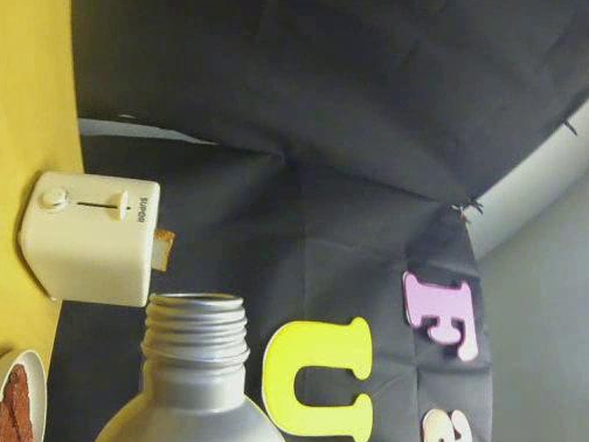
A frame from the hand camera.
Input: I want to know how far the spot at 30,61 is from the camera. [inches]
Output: 14.5 in
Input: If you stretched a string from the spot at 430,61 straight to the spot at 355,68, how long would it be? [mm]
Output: 210 mm
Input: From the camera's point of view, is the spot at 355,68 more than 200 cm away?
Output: No
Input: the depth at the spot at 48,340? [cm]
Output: 47.8 cm
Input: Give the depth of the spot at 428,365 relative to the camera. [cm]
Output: 97.4 cm
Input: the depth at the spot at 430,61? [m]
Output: 0.886 m
